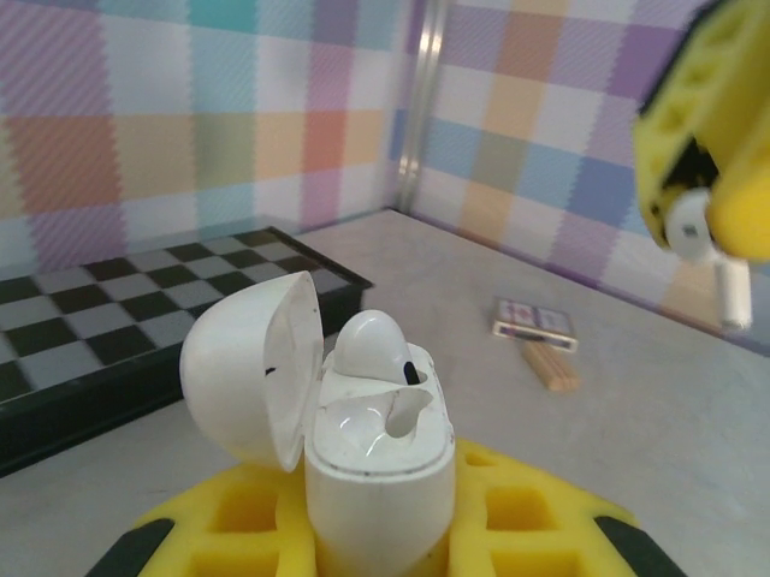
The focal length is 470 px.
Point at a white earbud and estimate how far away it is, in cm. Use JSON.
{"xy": [688, 235], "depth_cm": 10.1}
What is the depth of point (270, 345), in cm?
6.5
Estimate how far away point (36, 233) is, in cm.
44.6
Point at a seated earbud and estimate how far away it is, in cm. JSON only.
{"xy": [373, 349], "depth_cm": 8.0}
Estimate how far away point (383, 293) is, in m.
0.569
